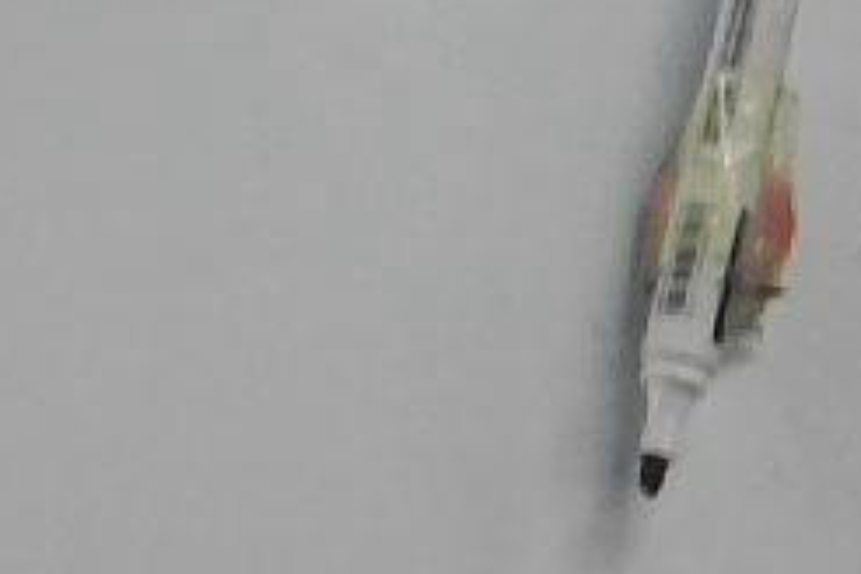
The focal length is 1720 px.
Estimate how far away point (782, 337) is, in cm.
35.6
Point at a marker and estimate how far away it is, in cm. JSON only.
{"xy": [722, 211], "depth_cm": 33.7}
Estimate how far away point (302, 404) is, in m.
0.35
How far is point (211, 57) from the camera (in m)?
0.38
